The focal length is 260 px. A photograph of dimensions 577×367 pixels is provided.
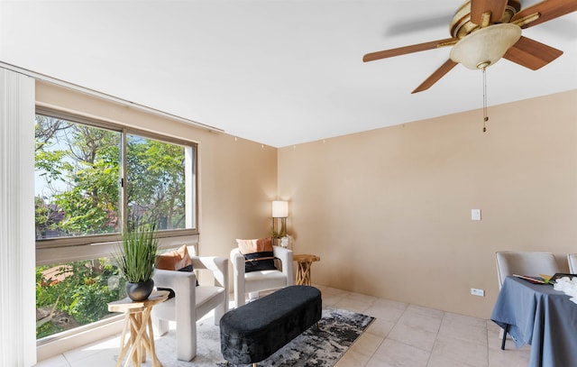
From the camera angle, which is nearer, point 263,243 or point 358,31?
point 358,31

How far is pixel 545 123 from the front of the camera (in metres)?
2.64

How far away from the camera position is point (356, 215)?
3.82m

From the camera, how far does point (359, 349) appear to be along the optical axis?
232cm

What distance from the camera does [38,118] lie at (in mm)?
2277

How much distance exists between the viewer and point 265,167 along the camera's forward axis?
451cm

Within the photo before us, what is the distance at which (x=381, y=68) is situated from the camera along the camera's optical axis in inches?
81.0

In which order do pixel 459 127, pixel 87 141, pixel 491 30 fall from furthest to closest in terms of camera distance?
pixel 459 127 → pixel 87 141 → pixel 491 30

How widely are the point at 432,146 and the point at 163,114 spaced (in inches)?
128

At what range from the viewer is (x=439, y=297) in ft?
10.3

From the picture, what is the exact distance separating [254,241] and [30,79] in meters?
2.68

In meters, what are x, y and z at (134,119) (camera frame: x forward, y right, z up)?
(2.84, -1.68, 0.70)

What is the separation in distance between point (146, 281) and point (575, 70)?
386 cm

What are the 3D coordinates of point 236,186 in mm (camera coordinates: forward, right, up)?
(3990, -797, -42)

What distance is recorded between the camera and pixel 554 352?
157 centimetres

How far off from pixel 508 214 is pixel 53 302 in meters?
4.55

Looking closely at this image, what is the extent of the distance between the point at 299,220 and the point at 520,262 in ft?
9.17

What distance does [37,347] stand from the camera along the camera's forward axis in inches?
85.3

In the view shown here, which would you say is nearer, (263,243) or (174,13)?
(174,13)

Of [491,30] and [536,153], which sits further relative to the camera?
[536,153]

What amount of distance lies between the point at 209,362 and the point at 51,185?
2.08 meters

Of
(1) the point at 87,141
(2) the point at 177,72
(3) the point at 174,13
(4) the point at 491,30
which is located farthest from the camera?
(1) the point at 87,141

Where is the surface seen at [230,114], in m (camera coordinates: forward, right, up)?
(3.05, -0.68, 0.82)
